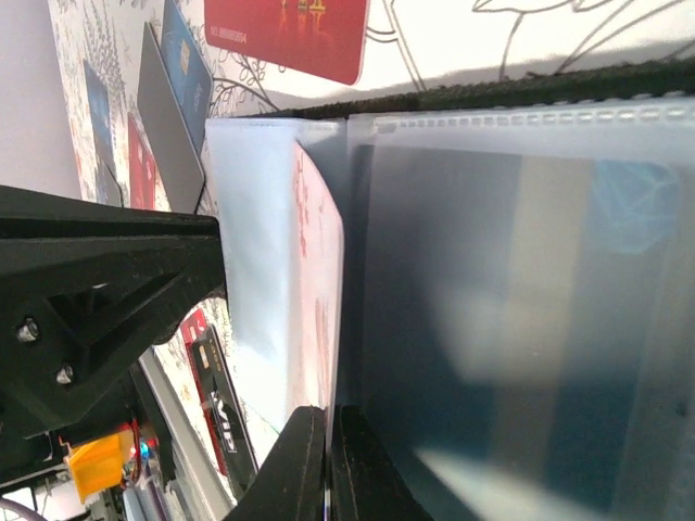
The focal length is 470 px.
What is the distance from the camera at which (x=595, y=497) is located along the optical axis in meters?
0.07

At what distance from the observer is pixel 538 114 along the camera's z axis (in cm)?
6.3

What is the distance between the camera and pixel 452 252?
0.261ft

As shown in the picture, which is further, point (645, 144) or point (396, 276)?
point (396, 276)

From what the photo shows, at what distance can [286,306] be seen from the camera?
121 millimetres

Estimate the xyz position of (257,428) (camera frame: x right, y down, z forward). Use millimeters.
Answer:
(-36, 67, 185)

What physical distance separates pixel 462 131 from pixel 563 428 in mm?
47

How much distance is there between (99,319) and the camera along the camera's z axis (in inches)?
6.19

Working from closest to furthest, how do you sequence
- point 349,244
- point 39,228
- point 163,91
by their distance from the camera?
point 349,244 → point 39,228 → point 163,91

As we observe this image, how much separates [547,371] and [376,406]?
46mm

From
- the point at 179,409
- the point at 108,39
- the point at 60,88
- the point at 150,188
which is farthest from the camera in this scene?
the point at 60,88

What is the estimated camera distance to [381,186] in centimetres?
9.1

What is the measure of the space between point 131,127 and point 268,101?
18.0 cm

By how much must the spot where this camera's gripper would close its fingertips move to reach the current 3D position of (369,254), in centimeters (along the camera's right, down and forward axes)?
(0.7, -3.6, 0.3)

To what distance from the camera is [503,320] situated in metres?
0.07

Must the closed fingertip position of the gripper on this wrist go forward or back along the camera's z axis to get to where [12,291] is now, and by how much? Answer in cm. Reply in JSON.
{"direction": "forward", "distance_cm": 2.5}

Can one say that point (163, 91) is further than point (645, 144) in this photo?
Yes

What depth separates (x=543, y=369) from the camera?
70 mm

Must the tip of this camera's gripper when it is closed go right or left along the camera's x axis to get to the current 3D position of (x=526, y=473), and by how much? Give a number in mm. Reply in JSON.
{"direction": "right", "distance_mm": 32}

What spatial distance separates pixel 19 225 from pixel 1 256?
23 millimetres

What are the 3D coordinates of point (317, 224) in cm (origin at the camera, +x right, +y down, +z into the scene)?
(-0.6, -0.8, 9.9)

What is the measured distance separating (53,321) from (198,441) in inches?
7.39

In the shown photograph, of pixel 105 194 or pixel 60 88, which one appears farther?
pixel 60 88

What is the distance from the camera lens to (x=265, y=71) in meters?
0.12

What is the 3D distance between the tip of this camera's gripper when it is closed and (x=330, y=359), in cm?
1.4

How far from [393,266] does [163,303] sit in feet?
0.30

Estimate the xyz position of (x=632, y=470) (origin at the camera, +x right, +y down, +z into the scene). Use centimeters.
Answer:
(3.8, 2.8, 6.3)
